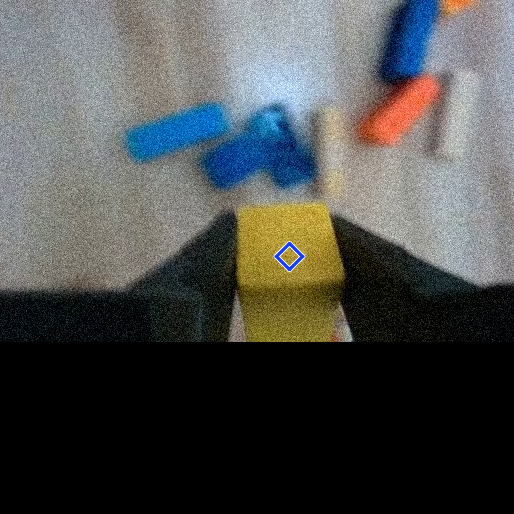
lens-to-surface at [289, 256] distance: 87 millimetres
